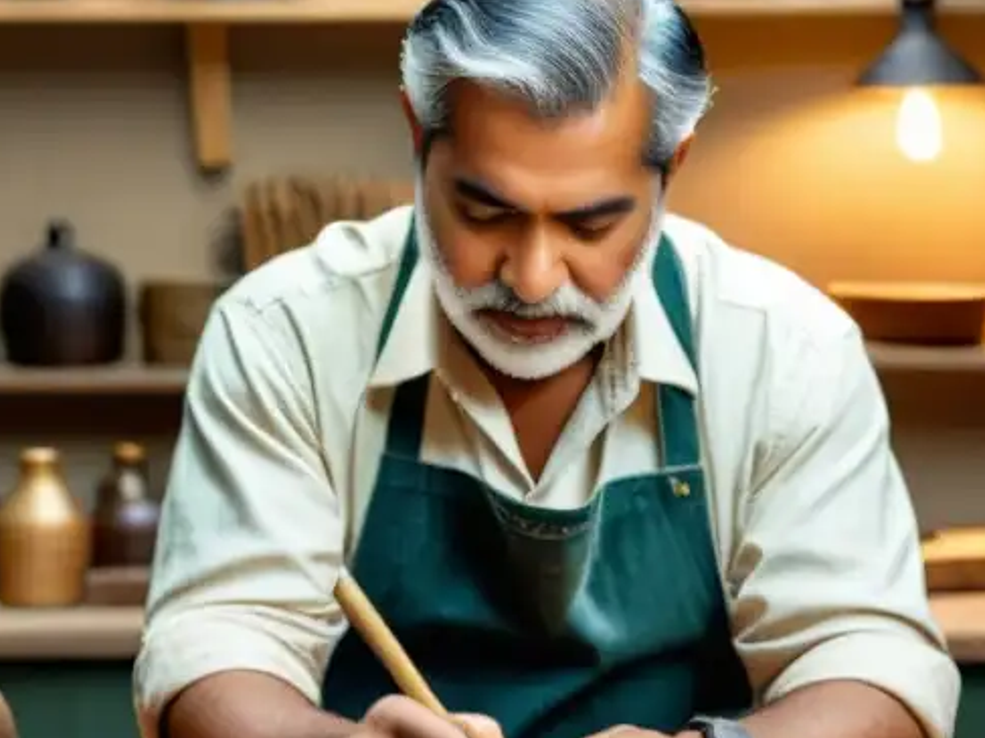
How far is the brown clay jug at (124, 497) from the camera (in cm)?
509.4
